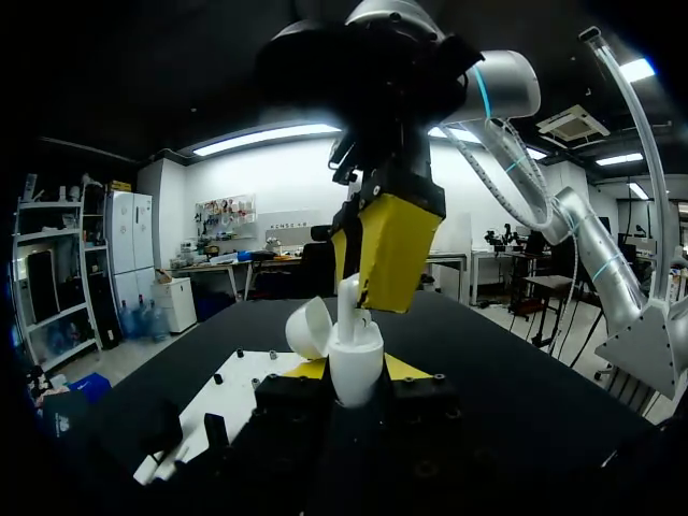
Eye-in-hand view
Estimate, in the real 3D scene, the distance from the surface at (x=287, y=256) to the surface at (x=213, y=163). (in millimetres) 2258mm
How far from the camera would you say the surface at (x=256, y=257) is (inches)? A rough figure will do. 98in
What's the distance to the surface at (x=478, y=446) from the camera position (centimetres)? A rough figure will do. 14cm
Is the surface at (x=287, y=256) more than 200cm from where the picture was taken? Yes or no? yes
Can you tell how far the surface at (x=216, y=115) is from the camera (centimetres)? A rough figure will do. 225cm
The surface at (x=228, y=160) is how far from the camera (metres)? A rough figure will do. 2.90m
